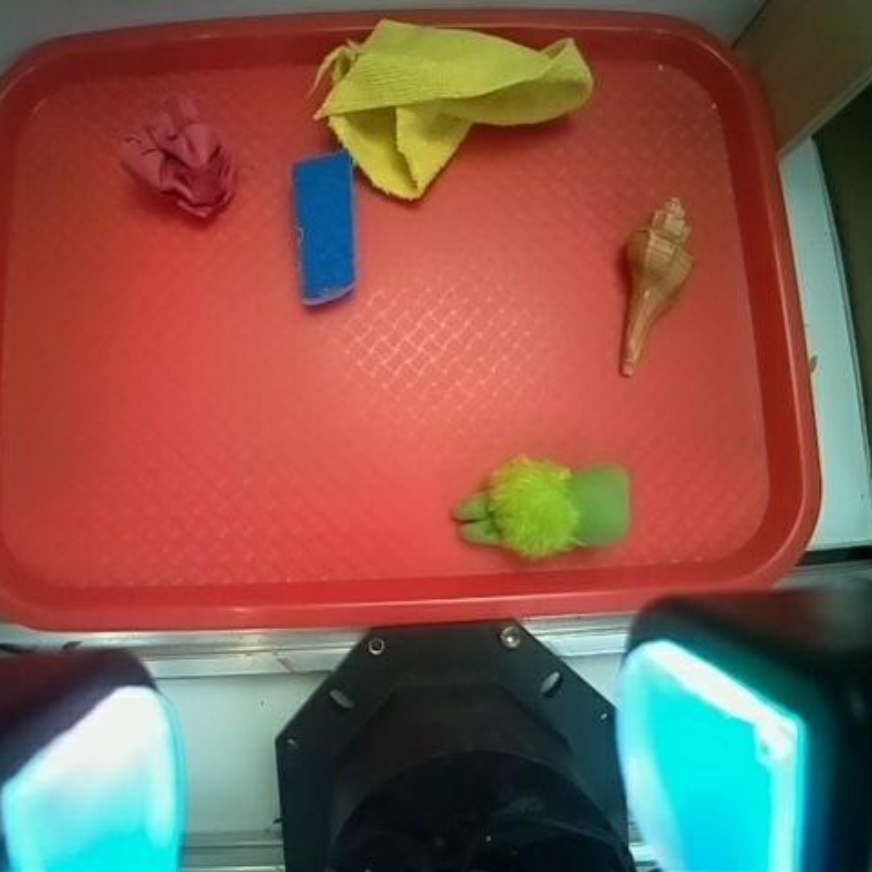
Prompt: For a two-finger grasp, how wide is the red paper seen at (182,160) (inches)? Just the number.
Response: 1.9

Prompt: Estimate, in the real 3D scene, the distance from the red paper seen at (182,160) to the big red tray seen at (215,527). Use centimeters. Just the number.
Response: 16.8

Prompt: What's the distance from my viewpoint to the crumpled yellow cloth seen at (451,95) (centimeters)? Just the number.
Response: 25.8

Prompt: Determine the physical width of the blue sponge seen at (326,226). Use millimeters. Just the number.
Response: 26

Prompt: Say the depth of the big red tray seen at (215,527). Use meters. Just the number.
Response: 0.280

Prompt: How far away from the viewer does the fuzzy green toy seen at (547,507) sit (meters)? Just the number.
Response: 0.253

